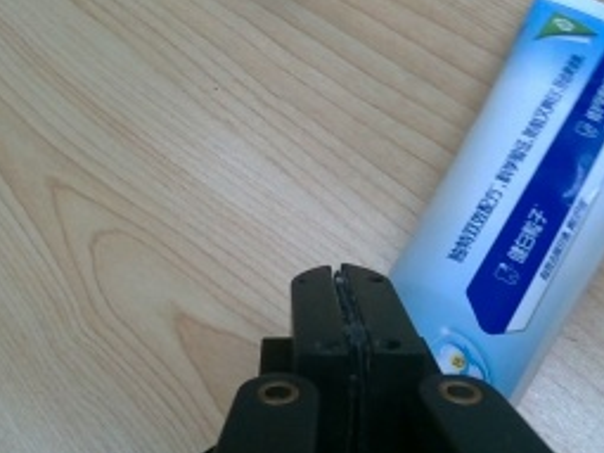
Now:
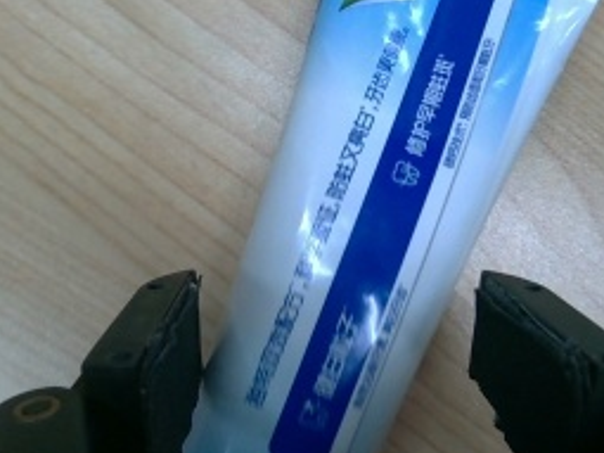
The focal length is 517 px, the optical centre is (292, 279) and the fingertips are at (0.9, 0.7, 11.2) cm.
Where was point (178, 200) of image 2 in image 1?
[375, 176]
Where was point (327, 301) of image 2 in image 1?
[520, 200]
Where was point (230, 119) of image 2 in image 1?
[420, 126]
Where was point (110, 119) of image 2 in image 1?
[329, 121]
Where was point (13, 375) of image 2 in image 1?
[214, 294]
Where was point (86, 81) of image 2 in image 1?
[315, 97]
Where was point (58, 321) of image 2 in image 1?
[263, 255]
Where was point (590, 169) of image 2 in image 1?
out of view
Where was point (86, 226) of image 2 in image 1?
[298, 188]
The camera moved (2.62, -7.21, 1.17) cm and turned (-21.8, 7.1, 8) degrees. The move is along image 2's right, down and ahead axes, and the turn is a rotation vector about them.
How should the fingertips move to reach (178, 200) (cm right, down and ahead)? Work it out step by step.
Match in image 1: (375, 176)
Lens distortion: small
Corrected for the turn = (375, 176) rotated by (21.8, -7.1, -8) degrees = (285, -63)
Shift in y = -63 - 200 = -263 px
Pixels from centre = -63 - 279 = -342 px
Depth = (focal length × move down - pixels from centre × move ahead) / shift = (517 × (-7.21) - (-342) × 1.17) / (-263) = (-3727.57 - (-400.14)) / (-263) = -3327.43 / (-263) = 12.7 cm
Right of the camera = (x - centre x) × depth / focal length = (178 - 292) × 12.7 / 517 = -2.8 cm
Down from the camera = (y - centre y) × depth / focal length = (200 - 279) × 12.7 / 517 = -1.9 cm
From the fingertips = (right, down, depth) - fingertips = (-2.8, -1.9, 12.7) - (0.9, 0.7, 11.2) = (-3.7, -2.6, 1.5) cm
Would closing now pinch that exact spot? no
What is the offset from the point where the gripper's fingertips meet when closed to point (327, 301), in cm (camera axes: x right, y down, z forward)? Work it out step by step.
Match in image 1: (520, 200)
Lens distortion: small
Corrected for the turn = (520, 200) rotated by (21.8, -7.1, -8) degrees = (446, -47)
Shift in y = -47 - 301 = -348 px
Pixels from centre = -47 - 279 = -326 px
Depth = (focal length × move down - pixels from centre × move ahead) / shift = (517 × (-7.21) - (-326) × 1.17) / (-348) = (-3727.57 - (-381.42)) / (-348) = -3346.15 / (-348) = 9.6 cm
Right of the camera = (x - centre x) × depth / focal length = (327 - 292) × 9.6 / 517 = 0.6 cm
Down from the camera = (y - centre y) × depth / focal length = (301 - 279) × 9.6 / 517 = 0.4 cm
From the fingertips = (right, down, depth) - fingertips = (0.6, 0.4, 9.6) - (0.9, 0.7, 11.2) = (-0.3, -0.3, -1.6) cm
Would closing now pinch that exact spot? yes
